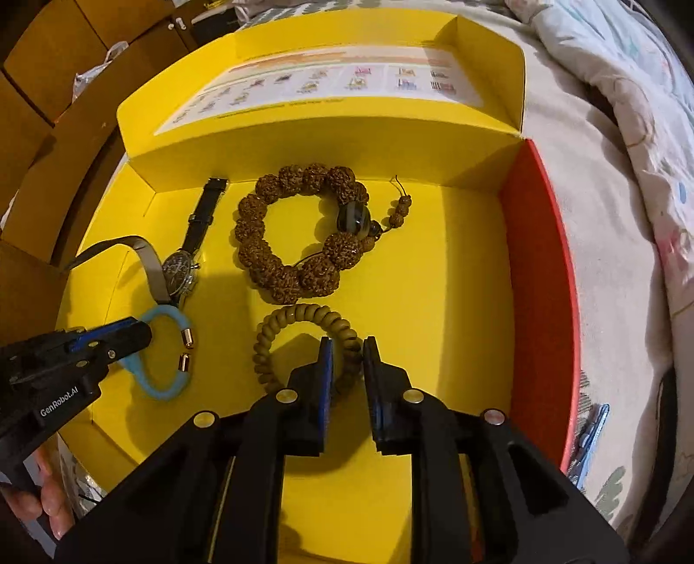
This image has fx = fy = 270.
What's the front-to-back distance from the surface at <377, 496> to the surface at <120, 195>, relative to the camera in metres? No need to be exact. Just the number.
0.08
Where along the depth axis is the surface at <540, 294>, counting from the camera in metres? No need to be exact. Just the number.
0.10
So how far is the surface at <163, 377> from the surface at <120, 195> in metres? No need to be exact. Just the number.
0.17
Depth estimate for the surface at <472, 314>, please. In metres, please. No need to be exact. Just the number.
0.13
